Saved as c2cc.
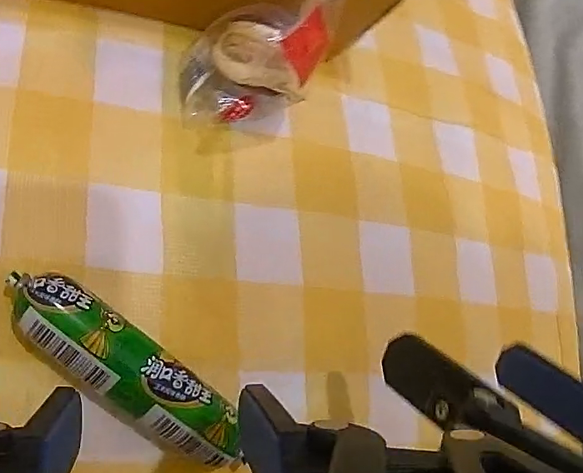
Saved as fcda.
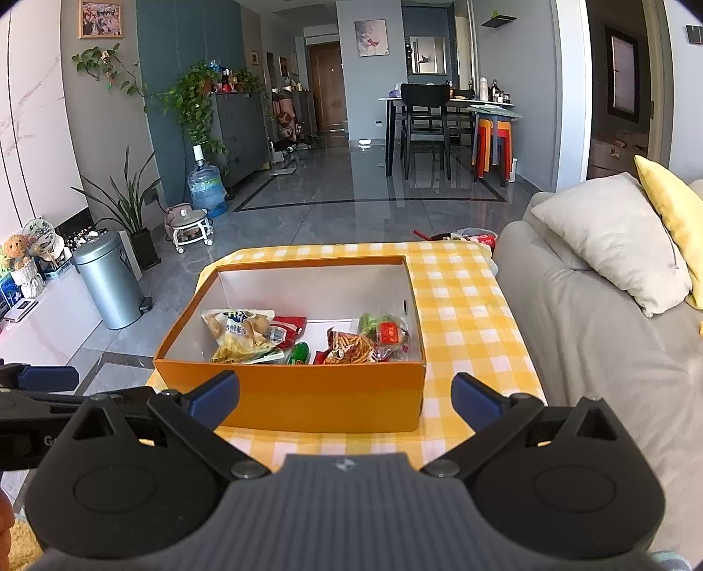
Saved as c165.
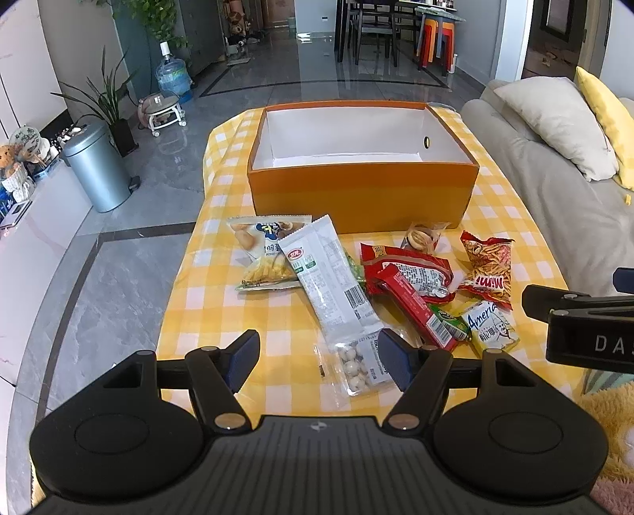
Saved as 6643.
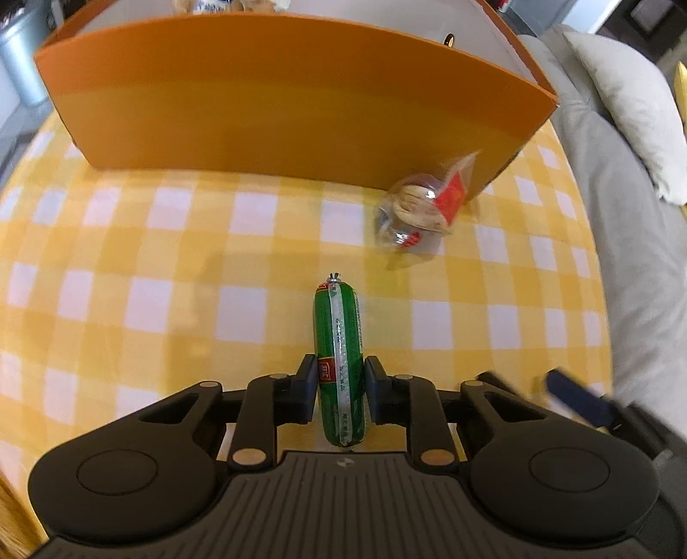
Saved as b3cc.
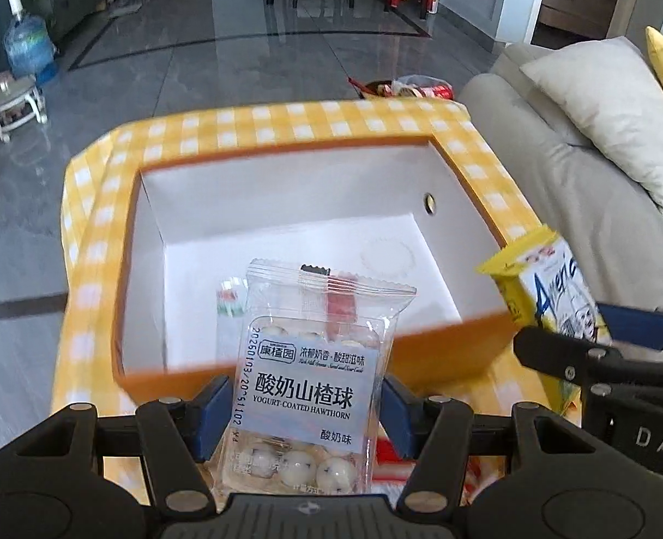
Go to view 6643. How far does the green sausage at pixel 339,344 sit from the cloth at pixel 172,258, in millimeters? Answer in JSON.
{"result_mm": 113}

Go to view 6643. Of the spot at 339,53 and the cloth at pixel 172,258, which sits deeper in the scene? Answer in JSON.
{"result": "cloth at pixel 172,258"}

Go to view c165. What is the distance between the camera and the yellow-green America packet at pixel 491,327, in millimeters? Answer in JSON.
{"result_mm": 303}

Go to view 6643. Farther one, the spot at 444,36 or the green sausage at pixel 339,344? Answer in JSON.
{"result": "spot at 444,36"}

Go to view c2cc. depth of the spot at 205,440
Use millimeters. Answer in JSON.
{"result_mm": 182}

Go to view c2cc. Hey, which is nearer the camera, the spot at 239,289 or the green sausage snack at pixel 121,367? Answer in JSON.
{"result": "green sausage snack at pixel 121,367"}

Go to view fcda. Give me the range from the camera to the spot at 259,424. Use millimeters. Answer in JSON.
{"result_mm": 369}

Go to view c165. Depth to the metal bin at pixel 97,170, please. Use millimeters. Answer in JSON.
{"result_mm": 1006}

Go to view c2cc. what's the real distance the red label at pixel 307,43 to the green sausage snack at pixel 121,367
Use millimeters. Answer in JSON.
{"result_mm": 128}

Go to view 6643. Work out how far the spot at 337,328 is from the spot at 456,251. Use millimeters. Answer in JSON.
{"result_mm": 113}

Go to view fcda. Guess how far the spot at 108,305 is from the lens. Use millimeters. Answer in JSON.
{"result_mm": 1198}

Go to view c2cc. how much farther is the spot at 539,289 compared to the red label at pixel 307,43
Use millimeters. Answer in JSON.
{"result_mm": 104}

